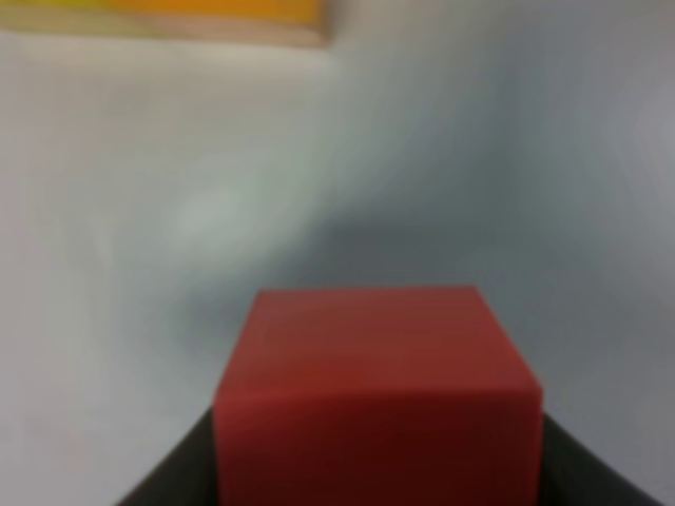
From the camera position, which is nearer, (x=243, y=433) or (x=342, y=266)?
(x=243, y=433)

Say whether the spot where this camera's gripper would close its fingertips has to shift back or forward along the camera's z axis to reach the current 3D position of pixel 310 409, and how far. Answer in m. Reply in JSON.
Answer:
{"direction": "back", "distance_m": 0.034}

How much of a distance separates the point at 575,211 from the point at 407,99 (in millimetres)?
52

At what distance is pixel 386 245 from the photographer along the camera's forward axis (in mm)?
170

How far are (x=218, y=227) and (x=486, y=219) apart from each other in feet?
0.232

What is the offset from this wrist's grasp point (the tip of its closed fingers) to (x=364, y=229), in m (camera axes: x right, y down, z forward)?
(0.004, -0.036, 0.050)

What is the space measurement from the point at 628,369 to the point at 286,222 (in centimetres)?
9.9

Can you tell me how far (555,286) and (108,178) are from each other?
0.398 ft

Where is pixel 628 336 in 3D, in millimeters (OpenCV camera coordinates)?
(76, 22, 172)

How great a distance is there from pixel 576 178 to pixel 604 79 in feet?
0.083

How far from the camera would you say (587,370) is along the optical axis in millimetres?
173

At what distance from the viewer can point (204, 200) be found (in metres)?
0.171

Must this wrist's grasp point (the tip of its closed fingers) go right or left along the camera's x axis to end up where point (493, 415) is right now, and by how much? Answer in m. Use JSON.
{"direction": "right", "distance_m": 0.019}

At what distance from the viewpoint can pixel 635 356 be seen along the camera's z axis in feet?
0.565

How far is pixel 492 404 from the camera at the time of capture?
8.8 centimetres

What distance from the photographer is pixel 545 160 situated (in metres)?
0.166

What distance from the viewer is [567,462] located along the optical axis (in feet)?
0.346

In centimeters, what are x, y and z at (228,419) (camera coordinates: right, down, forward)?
(-1.5, 2.2, 8.7)

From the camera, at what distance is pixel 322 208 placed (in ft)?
0.556

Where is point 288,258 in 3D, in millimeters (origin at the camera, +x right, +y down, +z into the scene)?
(-14, 1, 172)

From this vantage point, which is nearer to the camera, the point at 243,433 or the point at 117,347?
the point at 243,433

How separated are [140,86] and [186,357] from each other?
73 mm

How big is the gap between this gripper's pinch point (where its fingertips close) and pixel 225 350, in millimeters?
66

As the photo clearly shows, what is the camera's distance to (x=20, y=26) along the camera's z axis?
0.526 ft

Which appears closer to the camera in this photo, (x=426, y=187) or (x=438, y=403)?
(x=438, y=403)
